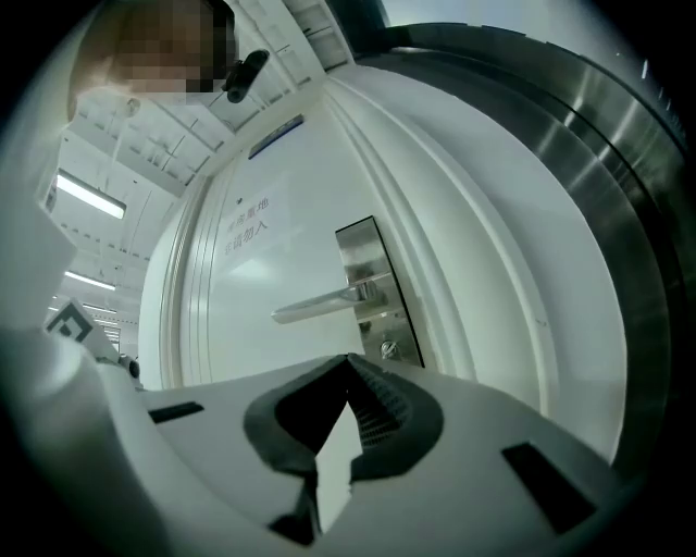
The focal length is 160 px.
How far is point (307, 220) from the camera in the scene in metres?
0.312

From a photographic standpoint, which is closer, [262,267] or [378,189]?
[378,189]

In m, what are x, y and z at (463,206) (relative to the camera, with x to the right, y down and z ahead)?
(0.133, -0.080, 0.158)

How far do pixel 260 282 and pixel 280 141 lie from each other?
0.572m

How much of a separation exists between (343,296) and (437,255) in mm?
115

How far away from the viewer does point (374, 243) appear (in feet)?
0.779

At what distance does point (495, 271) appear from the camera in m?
0.131

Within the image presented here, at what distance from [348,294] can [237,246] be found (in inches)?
15.16

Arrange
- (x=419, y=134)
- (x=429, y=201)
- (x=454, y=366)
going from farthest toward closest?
(x=419, y=134)
(x=429, y=201)
(x=454, y=366)

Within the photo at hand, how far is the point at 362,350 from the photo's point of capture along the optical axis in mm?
209

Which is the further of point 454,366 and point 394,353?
point 394,353

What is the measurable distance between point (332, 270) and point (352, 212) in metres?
0.108

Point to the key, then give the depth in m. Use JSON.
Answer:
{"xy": [388, 349], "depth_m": 0.188}

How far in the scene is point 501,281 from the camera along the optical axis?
0.415 feet

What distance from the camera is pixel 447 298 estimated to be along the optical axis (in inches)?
6.20

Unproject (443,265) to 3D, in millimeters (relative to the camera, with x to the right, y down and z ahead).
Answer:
(104, -11, 165)

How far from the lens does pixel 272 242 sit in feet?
1.098

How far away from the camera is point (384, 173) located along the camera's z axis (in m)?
0.232
